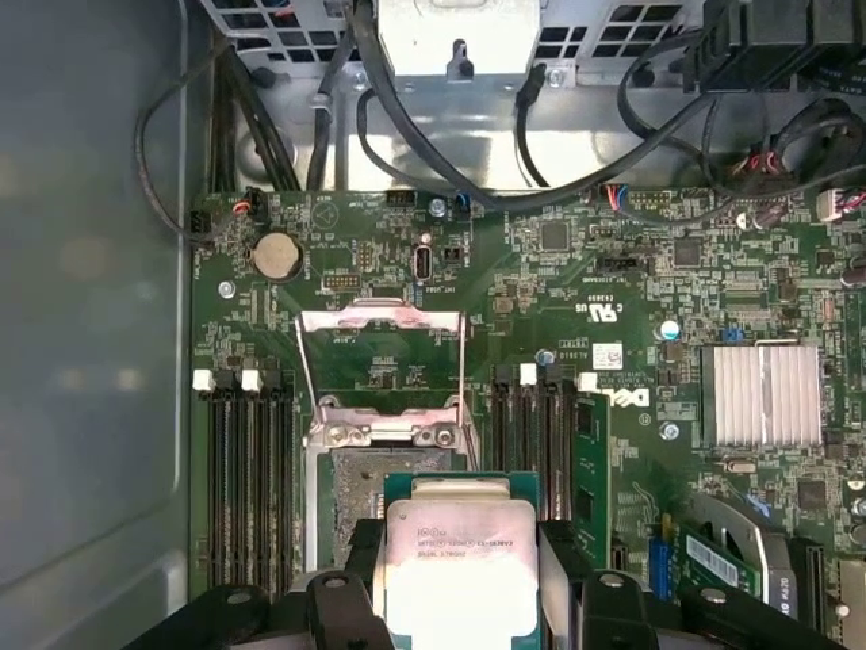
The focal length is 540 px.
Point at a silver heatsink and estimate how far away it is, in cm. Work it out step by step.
Position in the image: (762, 389)
Edge pixels: (704, 396), (820, 396)
Span in the image = 820 - 704 = 116 px
True span ≈ 4.9 cm
Distance = focal length × true span / span in the image = 540 × 4.9 / 116 = 22.8 cm
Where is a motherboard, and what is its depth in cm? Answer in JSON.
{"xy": [669, 371], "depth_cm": 23.3}
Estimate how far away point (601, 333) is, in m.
0.235
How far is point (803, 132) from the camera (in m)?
0.221
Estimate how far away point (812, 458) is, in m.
0.230
